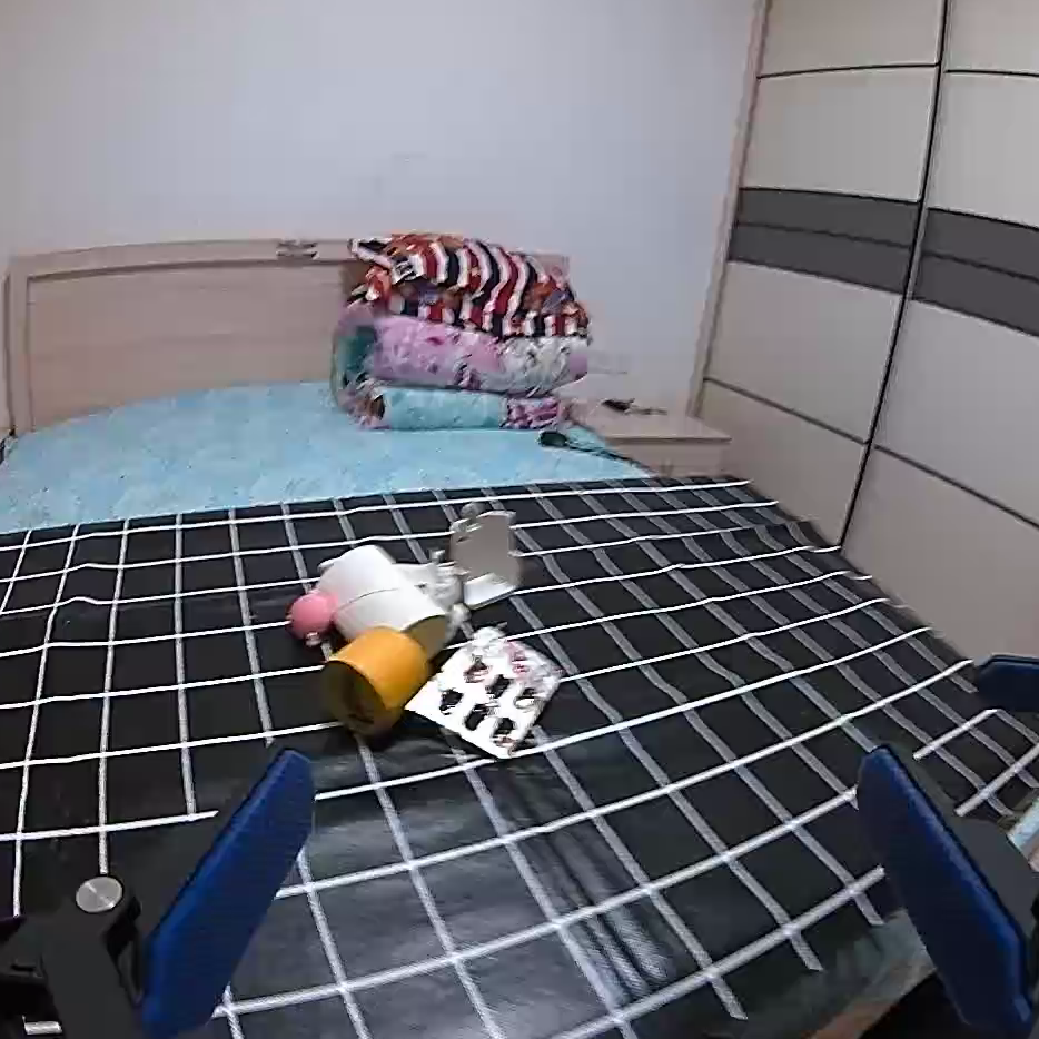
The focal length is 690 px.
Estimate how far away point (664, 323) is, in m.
2.43
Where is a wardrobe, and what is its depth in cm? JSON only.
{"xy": [960, 248], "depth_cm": 159.1}
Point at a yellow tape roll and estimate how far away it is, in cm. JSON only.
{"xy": [370, 679], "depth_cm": 32.7}
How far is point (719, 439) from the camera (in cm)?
231.8
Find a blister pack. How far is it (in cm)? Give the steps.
Position in the image: (487, 690)
Opposite edges: (442, 663), (537, 721)
Span in the image = √((537 − 442)² + (721 − 663)²) = 111 px
Real span ≈ 6.4 cm
Distance = focal length × real span / span in the image = 690 × 6.4 / 111 = 39.8 cm
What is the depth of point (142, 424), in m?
1.47
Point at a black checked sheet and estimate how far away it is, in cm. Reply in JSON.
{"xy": [571, 860], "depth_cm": 29.7}
